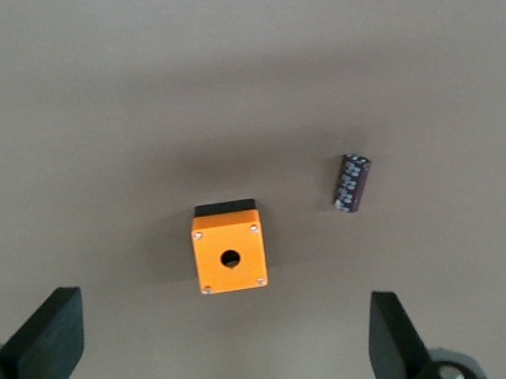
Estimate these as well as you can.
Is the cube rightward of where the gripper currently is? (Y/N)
N.
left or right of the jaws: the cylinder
Right.
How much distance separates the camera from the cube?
About 536 millimeters.
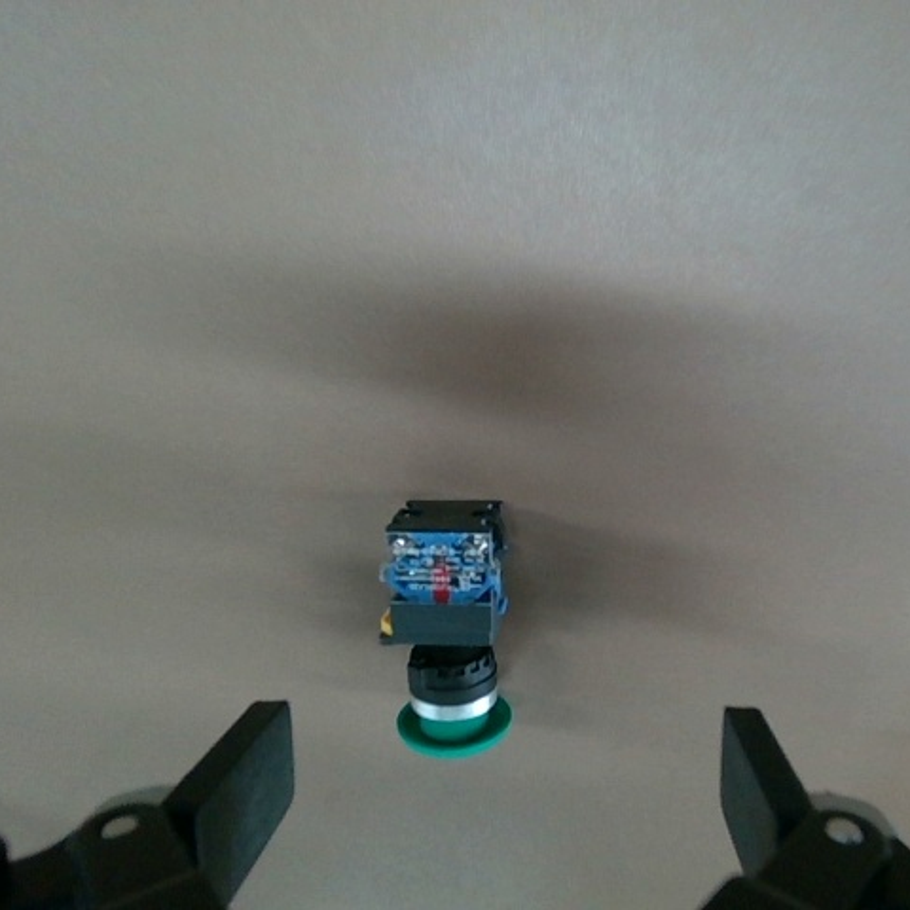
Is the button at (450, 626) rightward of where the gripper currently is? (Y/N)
N.
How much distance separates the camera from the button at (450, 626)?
About 225 millimeters.
